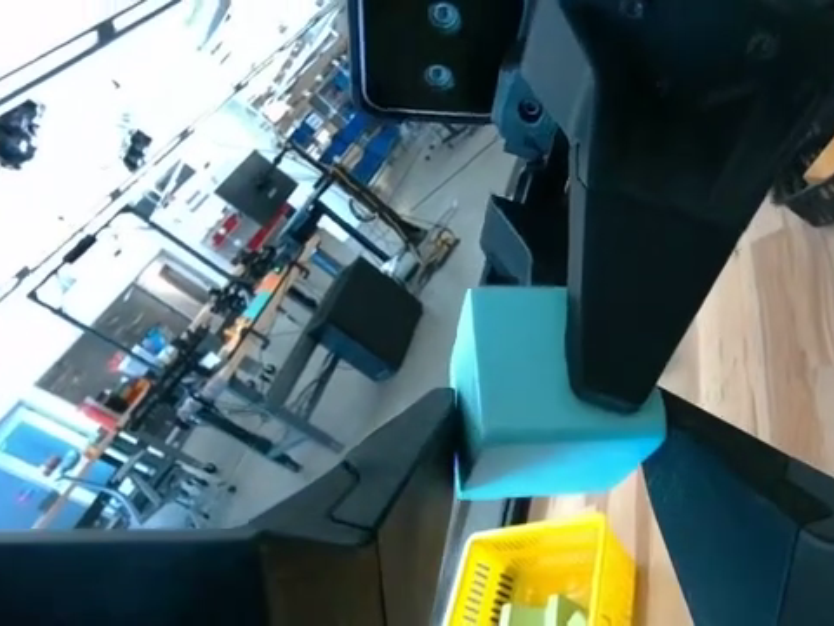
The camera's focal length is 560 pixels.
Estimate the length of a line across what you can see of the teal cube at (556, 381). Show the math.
Real size ≈ 3.7 cm
Endpoints: (551, 287), (562, 492)
Apparent size = √((562 - 551)² + (492 - 287)²) = 205 px
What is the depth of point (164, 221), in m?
4.38
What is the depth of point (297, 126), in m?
4.84
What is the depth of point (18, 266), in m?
3.92
